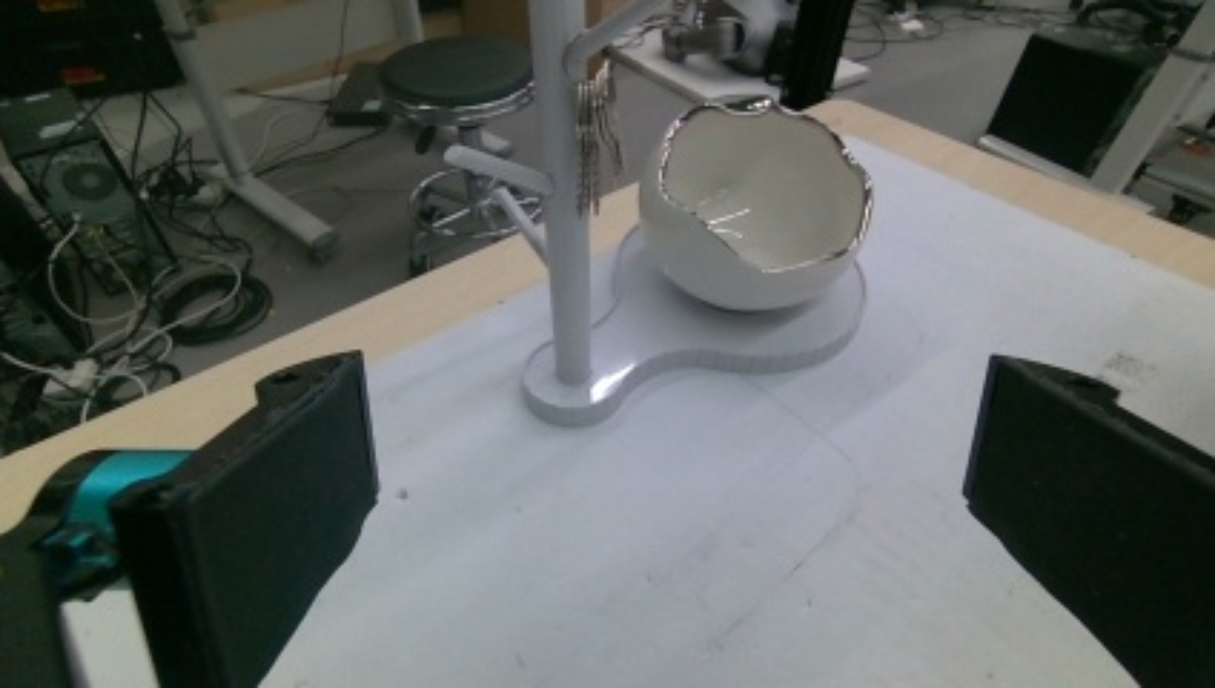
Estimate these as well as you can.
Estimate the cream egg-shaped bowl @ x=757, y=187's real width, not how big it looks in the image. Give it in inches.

4.9 in

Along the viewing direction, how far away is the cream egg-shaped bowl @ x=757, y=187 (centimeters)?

40.8 cm

